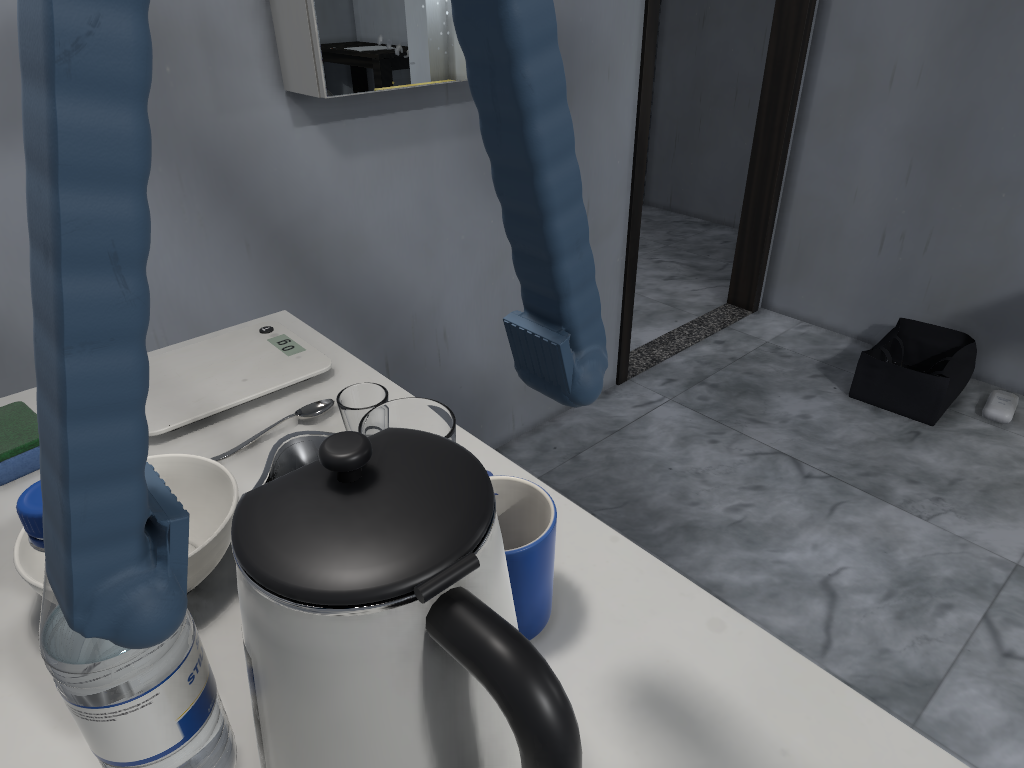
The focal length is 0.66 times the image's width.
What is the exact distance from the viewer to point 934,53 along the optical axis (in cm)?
214.1

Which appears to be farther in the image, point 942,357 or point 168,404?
point 942,357

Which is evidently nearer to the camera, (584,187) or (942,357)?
(584,187)

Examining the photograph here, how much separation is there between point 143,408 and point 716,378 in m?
2.367

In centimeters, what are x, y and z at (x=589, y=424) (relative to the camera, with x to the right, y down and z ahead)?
(24.6, 12.8, 217.4)

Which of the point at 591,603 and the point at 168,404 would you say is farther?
the point at 168,404

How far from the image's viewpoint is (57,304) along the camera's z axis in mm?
166

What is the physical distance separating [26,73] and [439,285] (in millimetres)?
1528

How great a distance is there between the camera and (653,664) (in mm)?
471

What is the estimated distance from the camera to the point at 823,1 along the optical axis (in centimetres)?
232.3

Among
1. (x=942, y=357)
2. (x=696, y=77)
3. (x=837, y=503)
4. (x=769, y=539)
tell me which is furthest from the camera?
(x=696, y=77)

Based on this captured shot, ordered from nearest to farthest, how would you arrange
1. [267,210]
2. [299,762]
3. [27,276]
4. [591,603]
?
[299,762] < [591,603] < [27,276] < [267,210]

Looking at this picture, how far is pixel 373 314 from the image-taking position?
1580mm

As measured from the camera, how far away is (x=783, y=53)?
2.395 metres

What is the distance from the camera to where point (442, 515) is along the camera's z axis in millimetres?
298

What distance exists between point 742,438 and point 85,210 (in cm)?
210.9

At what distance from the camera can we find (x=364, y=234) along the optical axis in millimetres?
1484

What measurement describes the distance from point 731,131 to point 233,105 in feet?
10.024

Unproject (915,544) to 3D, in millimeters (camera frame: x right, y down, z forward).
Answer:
(1002, 399, 1704)

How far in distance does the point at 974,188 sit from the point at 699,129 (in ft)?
5.958

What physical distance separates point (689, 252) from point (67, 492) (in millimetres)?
3537

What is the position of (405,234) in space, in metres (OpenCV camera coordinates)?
(-0.242, -0.339, 1.556)

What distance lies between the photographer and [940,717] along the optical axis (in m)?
1.310
